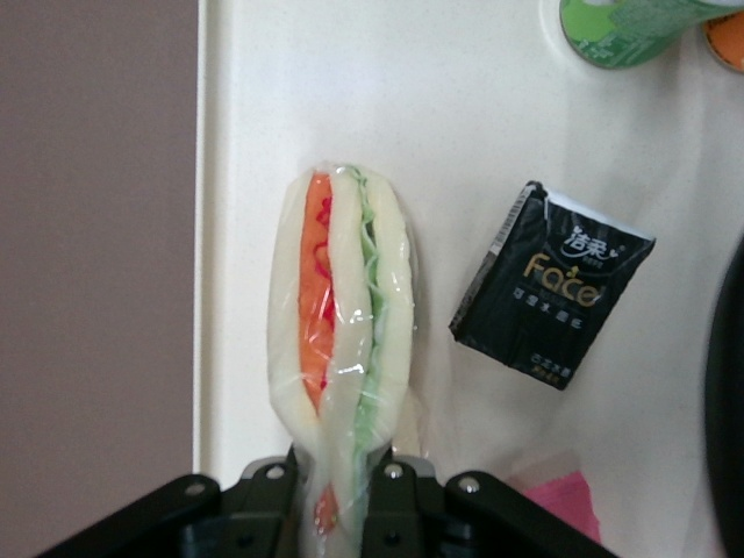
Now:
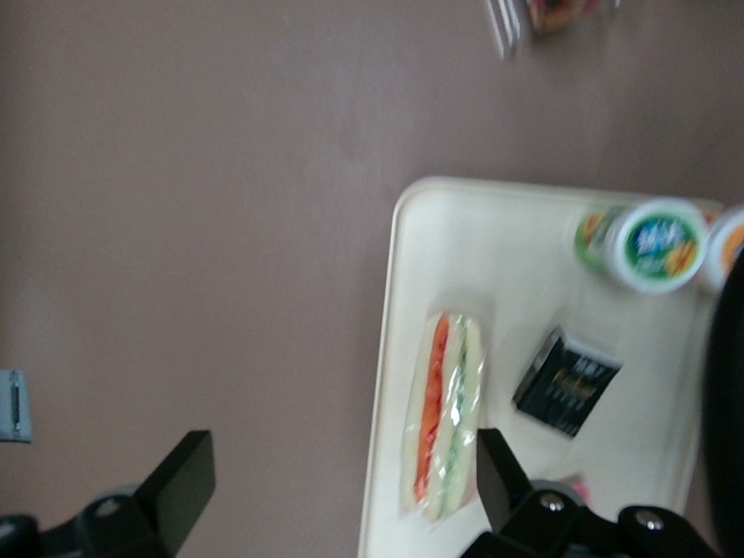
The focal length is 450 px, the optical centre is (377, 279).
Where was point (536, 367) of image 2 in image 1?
[493, 253]
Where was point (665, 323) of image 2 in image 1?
[727, 171]
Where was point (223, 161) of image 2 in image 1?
out of view
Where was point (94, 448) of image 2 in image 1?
out of view
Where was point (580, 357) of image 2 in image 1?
[576, 223]
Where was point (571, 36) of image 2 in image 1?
out of view
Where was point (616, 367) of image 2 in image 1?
[647, 242]
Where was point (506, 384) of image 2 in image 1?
[438, 296]
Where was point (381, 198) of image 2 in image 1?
out of view
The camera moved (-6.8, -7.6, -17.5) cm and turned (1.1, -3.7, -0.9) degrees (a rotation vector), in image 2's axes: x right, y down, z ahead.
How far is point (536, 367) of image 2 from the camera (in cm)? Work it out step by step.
Same point in image 1: (493, 253)
Lens distortion: small
Corrected for the turn = (493, 253) rotated by (-1.1, 3.7, 0.9) degrees = (525, 263)
Disparity in y = 263 - 367 = -104 px
Pixels from centre = 263 - 279 = -16 px
Depth = (focal length * move down - pixels from centre * move ahead) / disparity = (450 * (-7.6) - (-16) * (-17.5)) / (-104) = (-3420 - 280) / (-104) = -3700 / (-104) = 35.6 cm
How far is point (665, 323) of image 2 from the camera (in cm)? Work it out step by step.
Same point in image 1: (727, 171)
Lens distortion: small
Corrected for the turn = (727, 171) rotated by (-1.1, 3.7, 0.9) degrees = (776, 180)
Disparity in y = 180 - 323 = -143 px
Pixels from centre = 180 - 279 = -99 px
Depth = (focal length * move down - pixels from centre * move ahead) / disparity = (450 * (-7.6) - (-99) * (-17.5)) / (-143) = (-3420 - 1732.5) / (-143) = -5152.5 / (-143) = 36.0 cm
